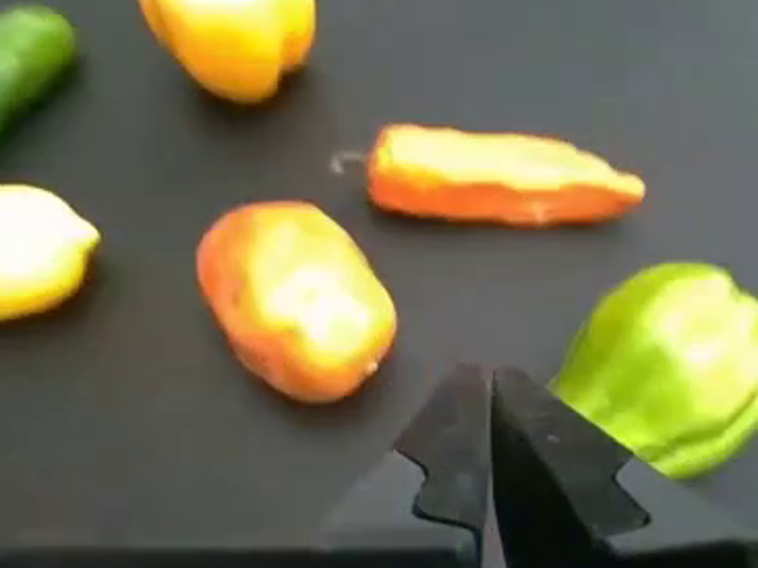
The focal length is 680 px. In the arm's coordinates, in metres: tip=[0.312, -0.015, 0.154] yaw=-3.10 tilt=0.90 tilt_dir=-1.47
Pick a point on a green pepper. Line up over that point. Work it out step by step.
Green pepper: pixel (674, 365)
Where the gripper would land: (490, 547)
Gap right in the image ≈ 0.061 m
Gap up in the image ≈ 0.048 m
Image right, in the arm's axes = (cos(yaw), sin(yaw)) = (cos(-3.10), sin(-3.10)) = (-0.999, -0.042)
Image up, in the arm's axes = (-sin(yaw), cos(yaw)) = (0.042, -0.999)
Move = gap right × image right + gap up × image up = 0.061 × (-0.999, -0.042) + 0.048 × (0.042, -0.999) = (-0.059, -0.051) m
Goal = tip + move = (0.312, -0.015) + (-0.059, -0.051) = (0.253, -0.066) m
Distance to move = √((-0.059)² + (-0.051)²) = 0.078 m
Already lined up (within 0.02 m)? 0.078 ≥ 0.02, so no
